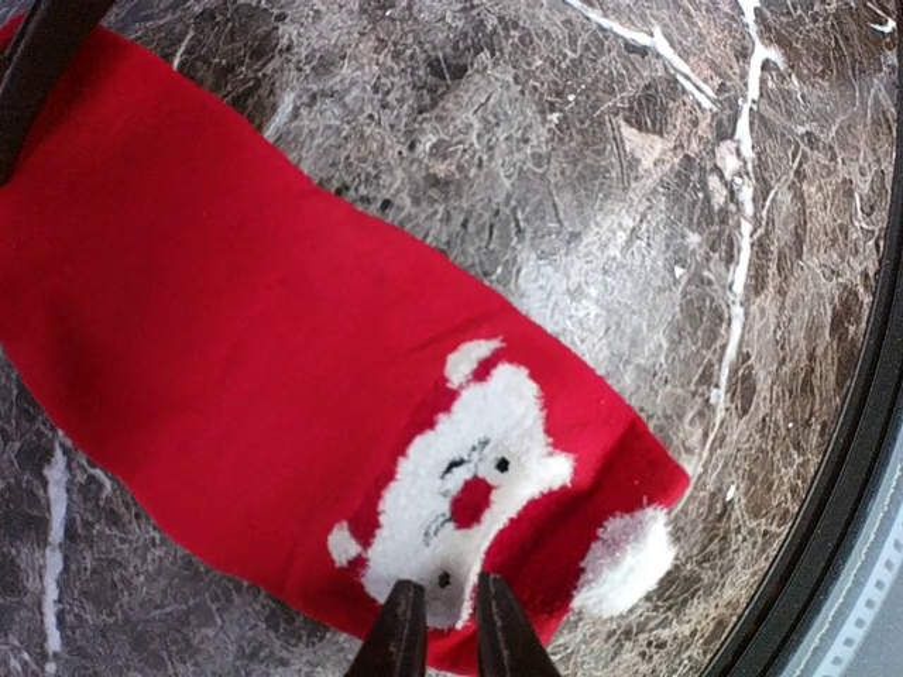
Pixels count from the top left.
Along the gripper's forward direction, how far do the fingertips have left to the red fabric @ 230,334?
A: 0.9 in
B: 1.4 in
A
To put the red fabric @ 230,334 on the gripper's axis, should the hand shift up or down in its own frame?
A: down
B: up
B
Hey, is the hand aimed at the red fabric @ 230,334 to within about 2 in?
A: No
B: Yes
A
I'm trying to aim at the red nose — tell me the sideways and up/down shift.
right by 0.2 in, up by 0.5 in
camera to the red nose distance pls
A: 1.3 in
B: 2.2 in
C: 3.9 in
C
